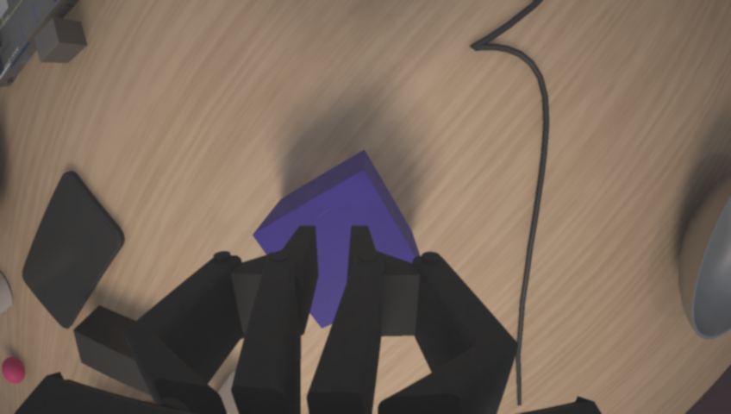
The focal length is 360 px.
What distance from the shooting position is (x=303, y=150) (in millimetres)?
203

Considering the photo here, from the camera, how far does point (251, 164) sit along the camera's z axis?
0.205 m

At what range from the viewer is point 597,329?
244 mm

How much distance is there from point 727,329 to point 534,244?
0.752 feet

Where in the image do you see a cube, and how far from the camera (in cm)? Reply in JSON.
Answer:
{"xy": [334, 222], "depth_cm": 15.4}

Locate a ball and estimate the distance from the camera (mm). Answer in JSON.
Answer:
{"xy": [13, 370], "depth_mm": 250}

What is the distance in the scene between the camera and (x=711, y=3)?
0.160 meters

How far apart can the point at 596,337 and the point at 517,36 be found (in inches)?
9.61

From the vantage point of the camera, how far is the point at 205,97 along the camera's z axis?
193 mm

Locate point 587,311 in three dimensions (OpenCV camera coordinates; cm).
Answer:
(17.5, 8.3, 23.8)

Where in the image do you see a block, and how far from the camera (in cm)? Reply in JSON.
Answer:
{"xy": [59, 40], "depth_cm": 15.0}

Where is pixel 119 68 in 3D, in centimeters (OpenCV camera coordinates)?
(-16.1, -9.0, 18.5)

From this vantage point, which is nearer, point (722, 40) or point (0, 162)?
point (722, 40)

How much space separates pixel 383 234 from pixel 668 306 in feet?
0.975

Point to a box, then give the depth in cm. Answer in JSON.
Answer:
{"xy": [109, 347], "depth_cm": 20.4}

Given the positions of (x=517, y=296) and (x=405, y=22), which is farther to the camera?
(x=517, y=296)

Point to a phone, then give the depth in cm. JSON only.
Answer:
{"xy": [71, 249], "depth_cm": 21.5}

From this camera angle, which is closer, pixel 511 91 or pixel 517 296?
pixel 511 91

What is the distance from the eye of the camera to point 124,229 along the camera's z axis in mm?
218

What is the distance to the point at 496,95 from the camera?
19.2cm

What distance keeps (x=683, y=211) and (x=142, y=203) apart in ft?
1.349

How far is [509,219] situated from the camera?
0.215 metres

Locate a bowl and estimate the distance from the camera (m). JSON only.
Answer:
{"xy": [714, 266], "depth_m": 0.224}
